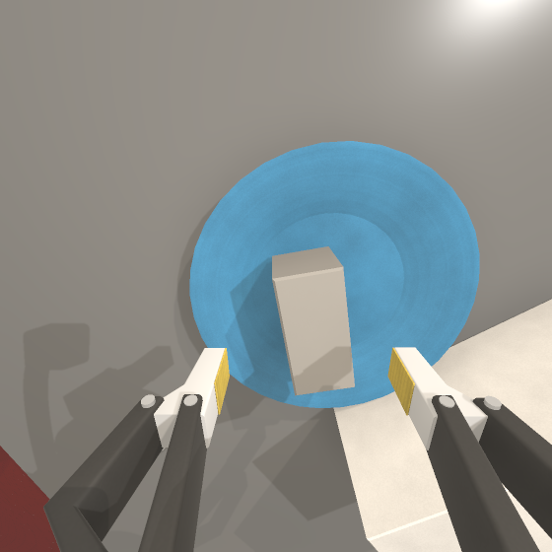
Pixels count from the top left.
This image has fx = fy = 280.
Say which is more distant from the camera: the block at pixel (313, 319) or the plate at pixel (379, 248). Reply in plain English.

The farther one is the plate.

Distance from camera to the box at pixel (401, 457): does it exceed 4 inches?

Yes

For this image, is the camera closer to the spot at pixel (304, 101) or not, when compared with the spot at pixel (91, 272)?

Yes

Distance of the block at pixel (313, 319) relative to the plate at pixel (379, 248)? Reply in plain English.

2.8 inches or so.

